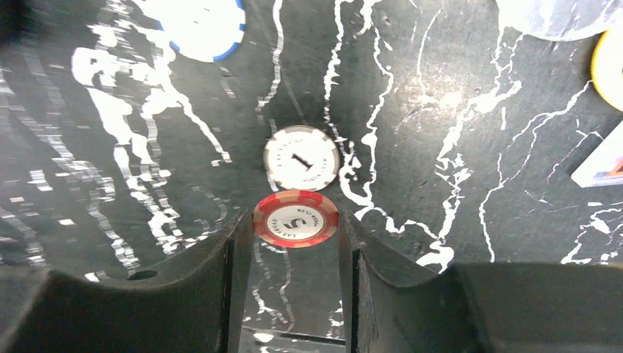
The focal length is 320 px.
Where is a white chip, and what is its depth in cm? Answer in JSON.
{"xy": [301, 157], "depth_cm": 17.2}
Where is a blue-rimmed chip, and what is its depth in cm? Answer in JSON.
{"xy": [202, 23], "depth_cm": 14.3}
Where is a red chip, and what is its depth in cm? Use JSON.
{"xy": [294, 215], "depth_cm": 14.3}
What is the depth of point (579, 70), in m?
0.136
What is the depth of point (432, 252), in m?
0.198
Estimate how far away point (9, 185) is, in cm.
21.4
